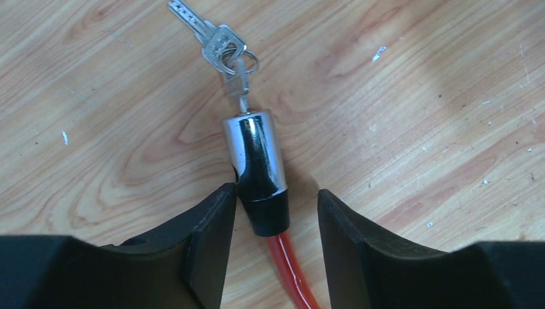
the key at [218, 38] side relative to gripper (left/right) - left
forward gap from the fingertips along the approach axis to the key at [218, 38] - 0.05 meters
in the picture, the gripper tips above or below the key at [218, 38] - below
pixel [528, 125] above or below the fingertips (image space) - above
